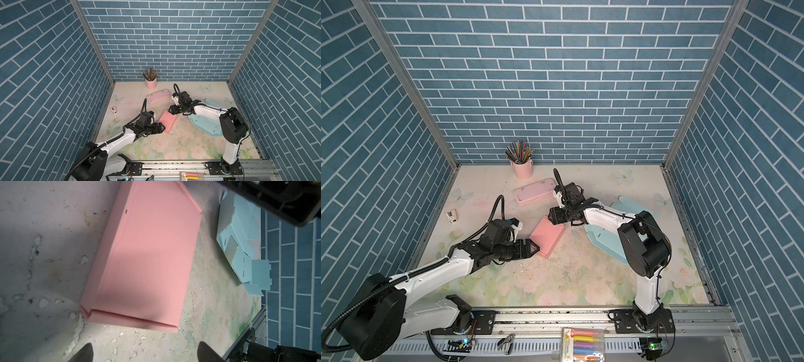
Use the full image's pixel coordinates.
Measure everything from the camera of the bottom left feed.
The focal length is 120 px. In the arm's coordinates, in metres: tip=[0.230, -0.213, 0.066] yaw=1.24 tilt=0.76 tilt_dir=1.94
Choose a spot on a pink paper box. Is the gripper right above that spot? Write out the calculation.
Pink paper box: pixel (144, 257)
Going straight down, the gripper lands at: (113, 324)
Gap right in the picture ≈ 0.013 m
Gap up in the picture ≈ 0.068 m
Picture right, in the arm's axes = (cos(yaw), sin(yaw)) = (cos(1.24), sin(1.24)) = (0.325, 0.946)
Picture up, in the arm's axes = (-sin(yaw), cos(yaw)) = (-0.946, 0.325)
Move = gap right · picture right + gap up · picture up = 0.013 · (0.325, 0.946) + 0.068 · (-0.946, 0.325) = (-0.060, 0.034) m
Target = tip + move = (0.230, -0.213) + (-0.060, 0.034) = (0.170, -0.179) m
Length of the move = √((-0.060)² + 0.034²) = 0.069 m
Lined up (within 0.02 m)? 0.069 ≥ 0.02, so no
